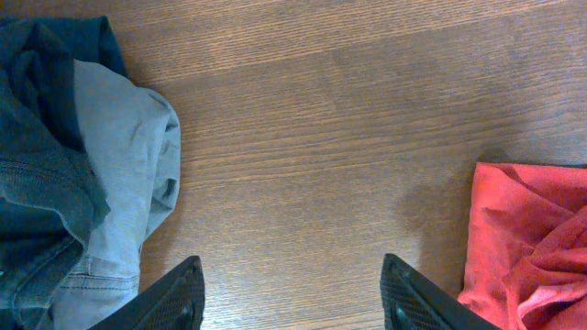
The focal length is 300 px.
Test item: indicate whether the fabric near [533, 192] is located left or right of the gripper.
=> Going by the photo, right.
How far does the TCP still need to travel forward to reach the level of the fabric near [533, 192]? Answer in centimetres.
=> Roughly 13.7 centimetres.
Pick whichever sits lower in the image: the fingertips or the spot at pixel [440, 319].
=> In the image, the spot at pixel [440, 319] appears lower than the fingertips.
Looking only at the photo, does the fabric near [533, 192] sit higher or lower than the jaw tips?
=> In the photo, the fabric near [533, 192] appears higher than the jaw tips.
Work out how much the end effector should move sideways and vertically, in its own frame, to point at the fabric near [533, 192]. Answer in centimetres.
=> The gripper should go 19.6 centimetres right and 5.3 centimetres down.
